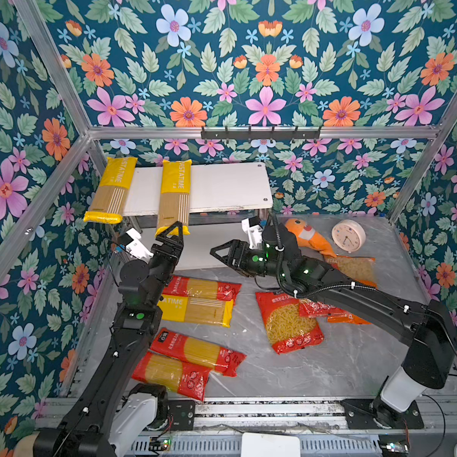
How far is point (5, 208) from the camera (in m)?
0.663
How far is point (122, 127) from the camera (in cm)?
95.1
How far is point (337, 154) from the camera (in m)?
1.039
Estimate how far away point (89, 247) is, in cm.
101.4
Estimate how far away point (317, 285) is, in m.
0.551
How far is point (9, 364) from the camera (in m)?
0.682
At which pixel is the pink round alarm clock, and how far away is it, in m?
(348, 235), 1.065 m
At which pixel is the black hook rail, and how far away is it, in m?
(227, 135), 0.935 m
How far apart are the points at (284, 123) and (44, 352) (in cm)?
101.3
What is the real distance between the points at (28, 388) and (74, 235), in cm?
45.5
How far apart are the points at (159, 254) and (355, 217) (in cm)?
92.8
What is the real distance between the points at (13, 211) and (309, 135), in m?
0.871
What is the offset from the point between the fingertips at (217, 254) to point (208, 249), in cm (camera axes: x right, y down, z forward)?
-1.8, -1.5, -2.8
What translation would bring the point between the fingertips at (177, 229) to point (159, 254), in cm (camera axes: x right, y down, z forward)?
-2.2, 6.3, -7.8
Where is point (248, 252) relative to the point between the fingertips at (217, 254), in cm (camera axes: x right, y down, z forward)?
8.1, -0.8, -6.4
